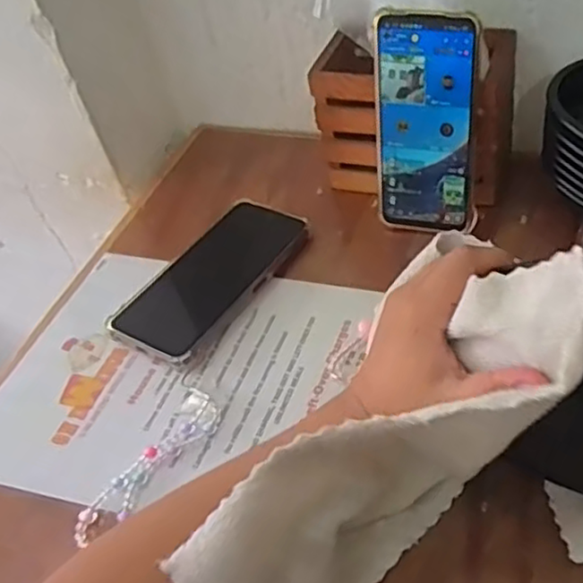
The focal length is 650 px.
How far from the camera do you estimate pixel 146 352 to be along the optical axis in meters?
0.495

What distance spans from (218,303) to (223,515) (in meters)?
0.238

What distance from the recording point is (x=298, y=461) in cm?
28.5

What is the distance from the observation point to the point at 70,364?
507mm

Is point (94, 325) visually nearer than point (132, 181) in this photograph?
Yes

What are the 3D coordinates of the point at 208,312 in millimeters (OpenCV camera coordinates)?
(-58, 17, 503)

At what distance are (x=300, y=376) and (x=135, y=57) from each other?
0.330m

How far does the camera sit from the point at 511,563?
1.102 feet

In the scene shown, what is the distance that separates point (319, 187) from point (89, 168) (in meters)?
0.213

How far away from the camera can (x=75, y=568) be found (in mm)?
318

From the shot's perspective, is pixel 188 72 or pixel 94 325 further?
pixel 188 72

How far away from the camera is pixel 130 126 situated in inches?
25.14

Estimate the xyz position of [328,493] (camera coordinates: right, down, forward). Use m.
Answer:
(0.019, 0.099, 0.313)

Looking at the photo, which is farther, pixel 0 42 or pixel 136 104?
pixel 136 104

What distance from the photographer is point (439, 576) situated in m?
0.342

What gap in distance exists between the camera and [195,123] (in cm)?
68.5

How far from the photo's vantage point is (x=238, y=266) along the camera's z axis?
1.732 ft

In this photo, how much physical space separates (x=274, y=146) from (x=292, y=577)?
43.5cm

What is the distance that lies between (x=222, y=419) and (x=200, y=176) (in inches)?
10.83

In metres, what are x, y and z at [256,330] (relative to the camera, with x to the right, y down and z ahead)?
(-0.023, 0.031, 0.495)

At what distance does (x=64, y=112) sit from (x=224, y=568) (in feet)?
1.423
